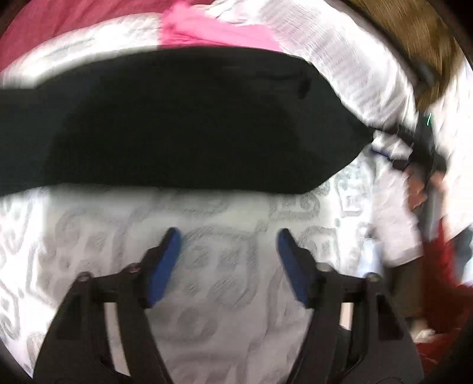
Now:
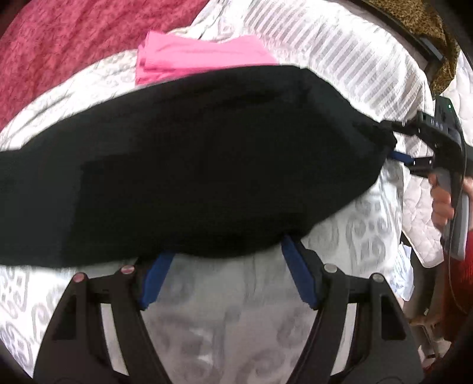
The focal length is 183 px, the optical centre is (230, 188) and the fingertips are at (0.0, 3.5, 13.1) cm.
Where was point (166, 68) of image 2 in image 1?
[194, 36]
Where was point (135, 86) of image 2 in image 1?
[162, 44]
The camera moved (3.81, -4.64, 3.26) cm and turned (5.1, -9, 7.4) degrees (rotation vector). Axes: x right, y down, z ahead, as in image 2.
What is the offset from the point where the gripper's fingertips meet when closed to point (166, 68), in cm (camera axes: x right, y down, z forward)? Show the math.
Match in image 1: (194, 36)
Lens distortion: too large to triangulate
Depth by eye ≈ 21.7 cm
Right of the camera ≈ -9.5 cm
Down from the camera ≈ -18.0 cm
From the fingertips = (right, down, depth) − fingertips = (-9.5, -18.0, 21.7) − (0.0, 3.5, 13.1) = (-9.5, -21.5, 8.6) cm
Between the fingers? no
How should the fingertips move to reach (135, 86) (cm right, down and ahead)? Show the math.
Match in image 1: (162, 44)
Lens distortion: too large to triangulate
Depth by eye ≈ 20.5 cm
Right of the camera ≈ -13.6 cm
Down from the camera ≈ -14.7 cm
From the fingertips = (right, down, depth) − fingertips = (-13.6, -14.7, 20.5) − (0.0, 3.5, 13.1) = (-13.6, -18.2, 7.4) cm
Between the fingers? no
